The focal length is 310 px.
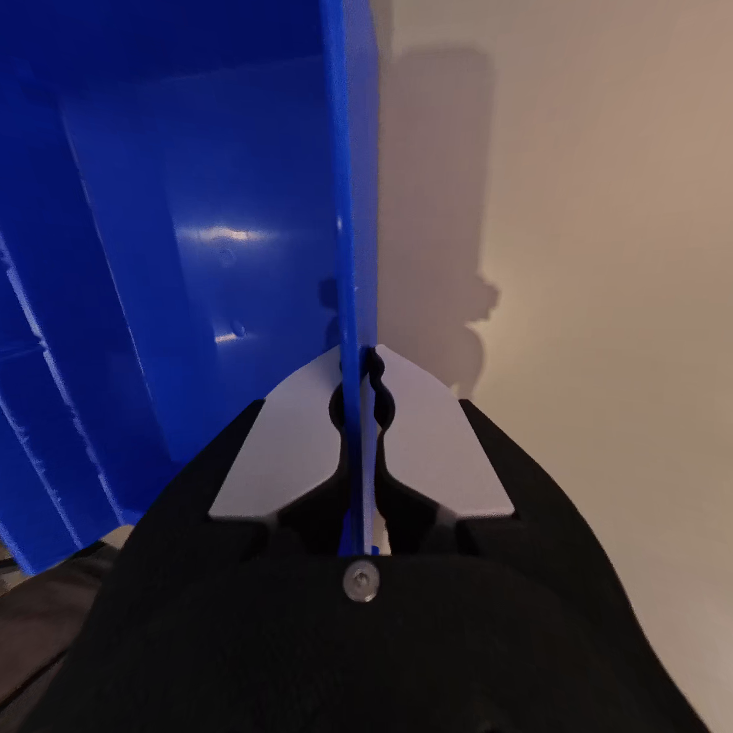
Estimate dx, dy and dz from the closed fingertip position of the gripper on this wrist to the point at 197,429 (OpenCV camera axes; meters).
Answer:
(-0.128, 0.055, 0.090)

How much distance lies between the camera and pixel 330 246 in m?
0.165

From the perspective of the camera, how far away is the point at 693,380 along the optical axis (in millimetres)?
158

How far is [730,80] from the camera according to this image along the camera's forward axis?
0.381 ft

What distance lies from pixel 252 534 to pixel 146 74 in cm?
21.0

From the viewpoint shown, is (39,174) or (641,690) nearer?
(641,690)

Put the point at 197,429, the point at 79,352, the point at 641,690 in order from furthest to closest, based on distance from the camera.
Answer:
the point at 197,429 > the point at 79,352 > the point at 641,690

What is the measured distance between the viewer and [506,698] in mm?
39

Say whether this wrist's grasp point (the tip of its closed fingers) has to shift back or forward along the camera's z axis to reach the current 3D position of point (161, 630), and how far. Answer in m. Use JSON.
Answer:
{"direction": "back", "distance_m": 0.100}

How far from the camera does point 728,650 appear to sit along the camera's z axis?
0.218 metres

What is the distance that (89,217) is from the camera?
185 mm

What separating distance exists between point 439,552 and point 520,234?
15.0 cm

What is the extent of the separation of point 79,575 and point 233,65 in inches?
24.29

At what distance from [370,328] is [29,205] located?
19.6 cm

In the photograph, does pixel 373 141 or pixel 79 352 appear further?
pixel 79 352

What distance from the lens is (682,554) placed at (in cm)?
19.7

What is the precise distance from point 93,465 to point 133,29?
233 millimetres

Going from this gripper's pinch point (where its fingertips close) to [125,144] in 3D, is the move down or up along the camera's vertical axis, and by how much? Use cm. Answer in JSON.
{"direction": "up", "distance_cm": 11.3}

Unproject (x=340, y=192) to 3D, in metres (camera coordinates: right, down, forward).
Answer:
(-0.007, -0.044, 0.078)

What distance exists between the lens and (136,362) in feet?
0.721

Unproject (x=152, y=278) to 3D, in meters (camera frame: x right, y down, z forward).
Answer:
(-0.135, -0.055, 0.194)

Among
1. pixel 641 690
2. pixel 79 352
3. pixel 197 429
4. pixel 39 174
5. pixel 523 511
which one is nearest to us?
pixel 641 690

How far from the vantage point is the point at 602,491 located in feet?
0.634

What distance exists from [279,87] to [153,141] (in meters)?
0.075

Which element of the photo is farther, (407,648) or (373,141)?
(373,141)

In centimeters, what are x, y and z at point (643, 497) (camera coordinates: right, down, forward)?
(17.0, 8.0, 18.8)

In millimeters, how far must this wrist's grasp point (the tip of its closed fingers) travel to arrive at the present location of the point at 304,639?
111
